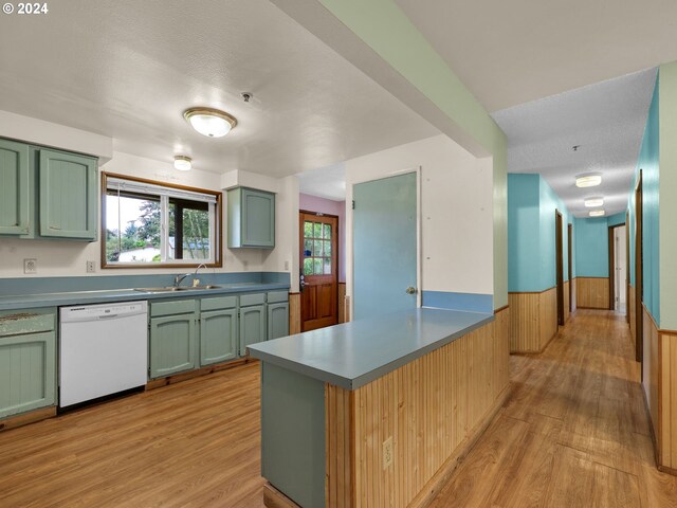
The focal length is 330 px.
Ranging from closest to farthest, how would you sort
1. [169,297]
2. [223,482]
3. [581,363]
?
1. [223,482]
2. [169,297]
3. [581,363]

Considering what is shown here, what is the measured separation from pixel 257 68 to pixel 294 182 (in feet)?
8.39

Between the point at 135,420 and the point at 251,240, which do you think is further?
the point at 251,240

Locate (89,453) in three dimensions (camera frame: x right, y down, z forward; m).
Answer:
(-1.55, 1.24, 2.06)

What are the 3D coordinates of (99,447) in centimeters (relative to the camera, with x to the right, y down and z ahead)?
(-154, 124, 212)

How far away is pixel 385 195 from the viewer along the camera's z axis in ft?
10.3

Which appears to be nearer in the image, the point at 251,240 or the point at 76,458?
the point at 76,458

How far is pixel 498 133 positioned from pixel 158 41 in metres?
2.50

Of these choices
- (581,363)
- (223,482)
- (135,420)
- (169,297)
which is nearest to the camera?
(223,482)

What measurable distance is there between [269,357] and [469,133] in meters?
1.84

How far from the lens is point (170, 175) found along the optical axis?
374 centimetres

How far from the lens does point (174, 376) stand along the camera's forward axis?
127 inches

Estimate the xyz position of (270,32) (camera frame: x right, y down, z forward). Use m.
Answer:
(-0.33, -1.07, 1.59)

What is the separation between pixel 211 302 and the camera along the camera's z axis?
3480mm

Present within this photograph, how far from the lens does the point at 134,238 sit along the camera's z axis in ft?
11.5

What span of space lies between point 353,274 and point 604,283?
7.54 meters

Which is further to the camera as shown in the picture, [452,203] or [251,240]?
[251,240]

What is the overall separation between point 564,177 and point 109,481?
18.1ft

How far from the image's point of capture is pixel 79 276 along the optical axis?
3.07 meters

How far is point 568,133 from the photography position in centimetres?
295

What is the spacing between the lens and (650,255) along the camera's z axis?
7.66 ft

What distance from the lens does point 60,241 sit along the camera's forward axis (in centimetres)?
296

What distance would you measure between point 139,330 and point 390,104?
2847mm
